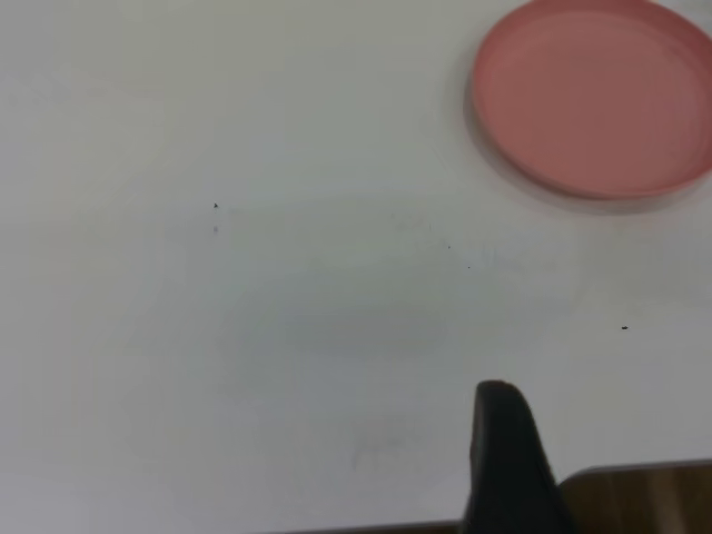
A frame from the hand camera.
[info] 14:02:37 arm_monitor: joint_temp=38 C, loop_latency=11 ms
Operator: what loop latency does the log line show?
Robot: the loop latency is 11 ms.
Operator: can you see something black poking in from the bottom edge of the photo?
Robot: yes, a dark finger-like piece
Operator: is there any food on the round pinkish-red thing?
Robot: no, it's empty
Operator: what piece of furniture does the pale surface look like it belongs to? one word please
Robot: table
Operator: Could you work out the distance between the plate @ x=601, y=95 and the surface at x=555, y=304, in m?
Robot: 0.159
